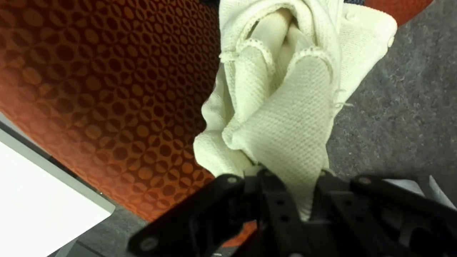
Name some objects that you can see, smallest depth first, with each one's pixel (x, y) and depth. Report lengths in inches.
orange patterned chair: [115, 91], 9.8 in
white table: [43, 208], 23.0 in

